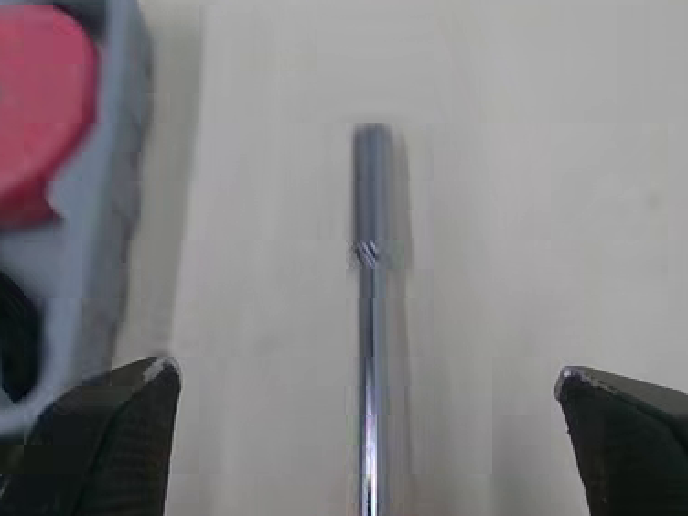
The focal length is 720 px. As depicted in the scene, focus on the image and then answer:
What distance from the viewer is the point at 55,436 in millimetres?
69

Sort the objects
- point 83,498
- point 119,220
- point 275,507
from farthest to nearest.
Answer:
point 119,220
point 275,507
point 83,498

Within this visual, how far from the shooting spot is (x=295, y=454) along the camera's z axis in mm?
150

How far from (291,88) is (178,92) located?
0.105 ft

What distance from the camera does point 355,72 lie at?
18.9 centimetres

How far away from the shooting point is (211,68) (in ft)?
0.65

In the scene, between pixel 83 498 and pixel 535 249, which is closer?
pixel 83 498

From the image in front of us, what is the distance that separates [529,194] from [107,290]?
0.10 meters

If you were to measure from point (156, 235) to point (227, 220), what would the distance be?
19 mm

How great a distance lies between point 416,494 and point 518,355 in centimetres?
3.6

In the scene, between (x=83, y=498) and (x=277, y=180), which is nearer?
(x=83, y=498)

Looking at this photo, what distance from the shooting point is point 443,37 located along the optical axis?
0.19m

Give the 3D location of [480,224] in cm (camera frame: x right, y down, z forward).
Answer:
(3.1, -0.7, 16.5)

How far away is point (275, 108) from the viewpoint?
0.19 meters

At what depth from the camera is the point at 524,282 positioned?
157mm

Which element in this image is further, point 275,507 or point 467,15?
point 467,15

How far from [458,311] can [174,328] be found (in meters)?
0.07

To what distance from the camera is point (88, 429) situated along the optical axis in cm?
7.0

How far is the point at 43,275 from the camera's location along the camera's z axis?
17.1 cm

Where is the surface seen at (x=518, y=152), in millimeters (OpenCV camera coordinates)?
(40, -24, 171)

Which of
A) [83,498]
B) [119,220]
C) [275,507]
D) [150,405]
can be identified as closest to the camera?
[83,498]

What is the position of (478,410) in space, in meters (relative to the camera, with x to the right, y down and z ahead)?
(0.028, 0.032, 0.147)

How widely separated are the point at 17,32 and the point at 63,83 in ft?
0.08
